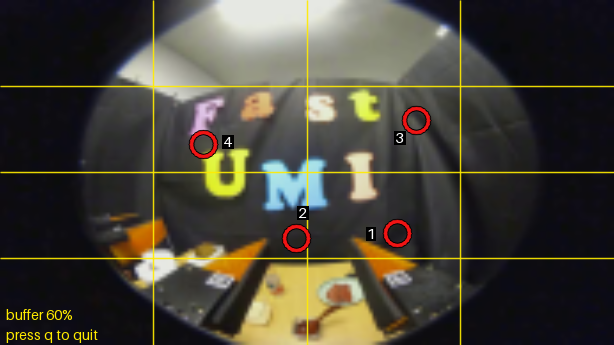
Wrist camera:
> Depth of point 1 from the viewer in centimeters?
That's 75.4 centimetres.
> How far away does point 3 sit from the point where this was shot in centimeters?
Estimated at 79.0 centimetres.
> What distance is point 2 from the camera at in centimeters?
The depth is 78.9 centimetres.
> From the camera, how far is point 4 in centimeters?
Maybe 82.8 centimetres.
